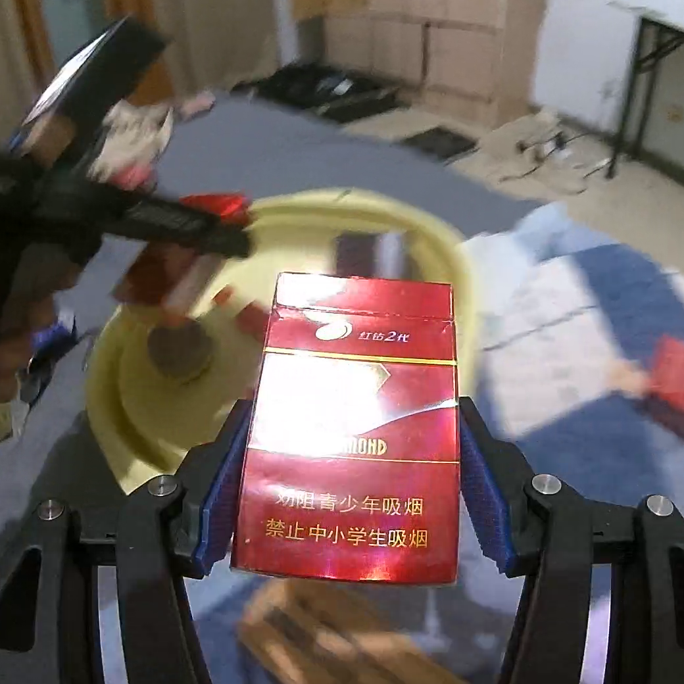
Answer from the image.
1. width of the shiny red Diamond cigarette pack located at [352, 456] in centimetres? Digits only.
5.5
